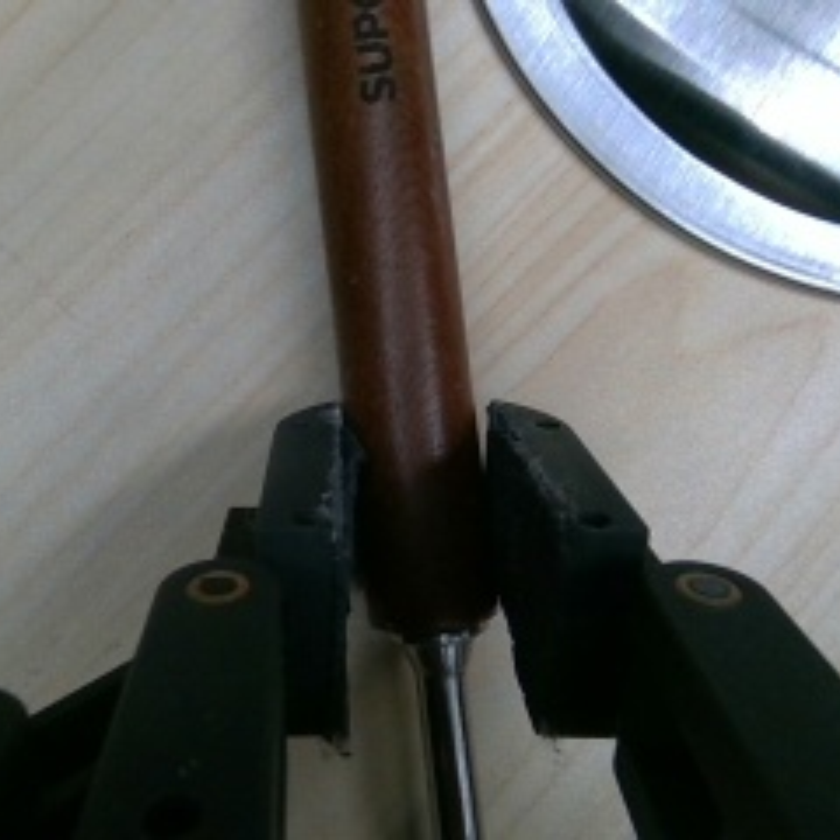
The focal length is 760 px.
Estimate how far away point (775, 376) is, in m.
0.116
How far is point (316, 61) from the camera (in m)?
0.108
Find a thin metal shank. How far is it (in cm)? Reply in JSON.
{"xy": [456, 736], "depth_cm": 8.7}
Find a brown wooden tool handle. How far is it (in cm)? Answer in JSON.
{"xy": [400, 299], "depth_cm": 8.9}
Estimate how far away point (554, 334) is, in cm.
11.6
